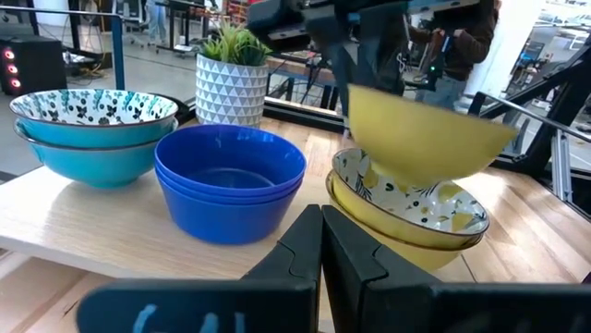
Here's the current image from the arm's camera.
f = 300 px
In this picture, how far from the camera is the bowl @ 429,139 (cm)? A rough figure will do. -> approx. 18 cm
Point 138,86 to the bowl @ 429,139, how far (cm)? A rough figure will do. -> approx. 347 cm
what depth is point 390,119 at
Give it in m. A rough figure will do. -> approx. 0.18 m
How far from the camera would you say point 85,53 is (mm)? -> approx. 3444 mm
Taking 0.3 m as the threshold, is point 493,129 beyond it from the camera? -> nope
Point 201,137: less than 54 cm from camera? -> yep
